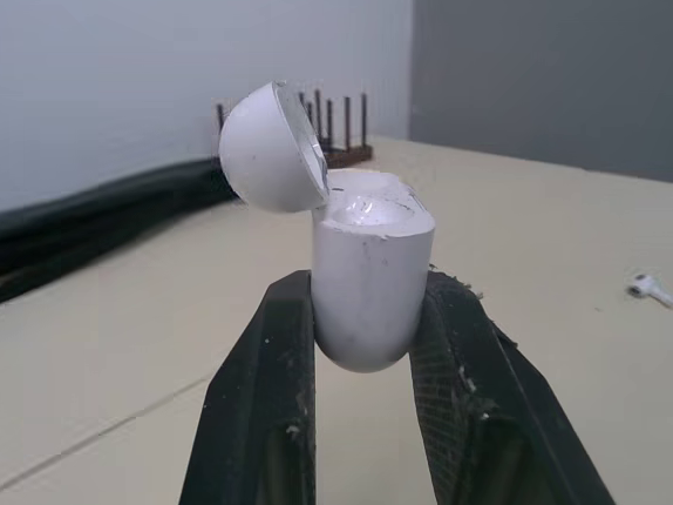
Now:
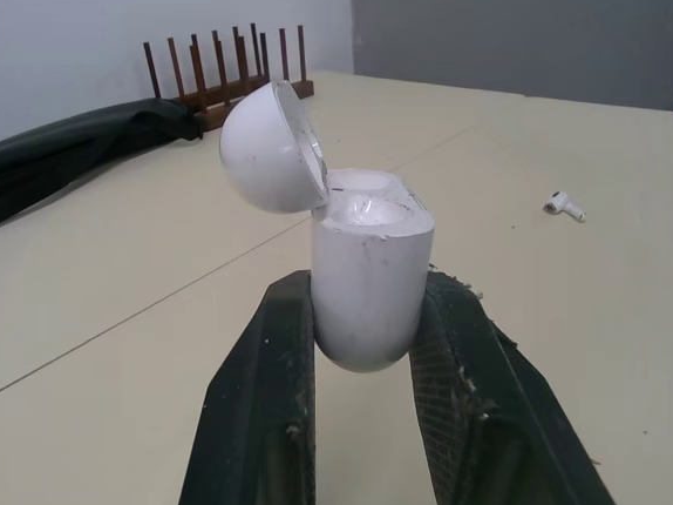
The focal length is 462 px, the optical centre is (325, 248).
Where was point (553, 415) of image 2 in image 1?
on the gripper
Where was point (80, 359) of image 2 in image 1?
[148, 417]
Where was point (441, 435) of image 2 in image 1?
on the gripper
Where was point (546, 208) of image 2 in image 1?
[629, 291]
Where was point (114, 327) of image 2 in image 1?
[182, 385]
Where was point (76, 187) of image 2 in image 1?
[146, 238]
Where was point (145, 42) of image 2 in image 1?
[219, 105]
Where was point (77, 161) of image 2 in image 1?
[150, 214]
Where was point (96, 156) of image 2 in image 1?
[167, 210]
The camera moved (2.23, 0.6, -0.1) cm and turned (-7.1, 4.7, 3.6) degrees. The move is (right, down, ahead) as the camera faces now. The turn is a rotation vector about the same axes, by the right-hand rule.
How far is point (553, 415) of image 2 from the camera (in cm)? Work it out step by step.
Same point in image 1: it moves with the camera, so can't triangulate
Depth by eye ~ 6.0 cm
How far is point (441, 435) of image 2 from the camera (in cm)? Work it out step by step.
Same point in image 1: it moves with the camera, so can't triangulate
Depth by eye ~ 6.9 cm
